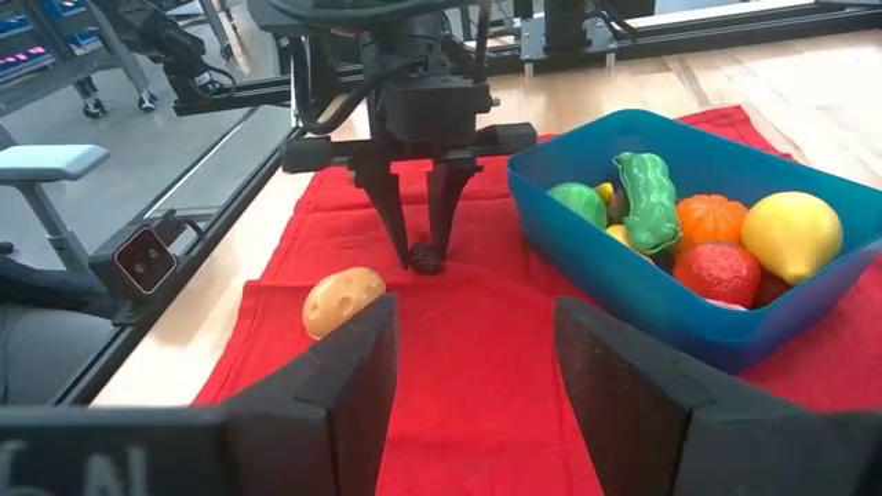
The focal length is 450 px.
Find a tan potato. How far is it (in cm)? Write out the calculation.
Pixel: (350, 288)
Edge pixels: (303, 323), (373, 271)
Size in pixels = sqrt((373 - 303)^2 + (323 - 271)^2) = 87 px
True size: about 5.6 cm
Depth = focal length * true size / size in pixels = 450 * 5.6 / 87 = 29.0 cm
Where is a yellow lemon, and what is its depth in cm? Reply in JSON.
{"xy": [791, 228], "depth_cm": 22.6}
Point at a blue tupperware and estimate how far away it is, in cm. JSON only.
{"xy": [731, 338], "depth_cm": 20.4}
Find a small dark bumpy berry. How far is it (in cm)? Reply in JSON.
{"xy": [427, 263], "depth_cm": 33.0}
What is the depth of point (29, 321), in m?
0.435
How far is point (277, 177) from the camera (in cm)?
51.8
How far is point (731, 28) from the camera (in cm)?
58.7
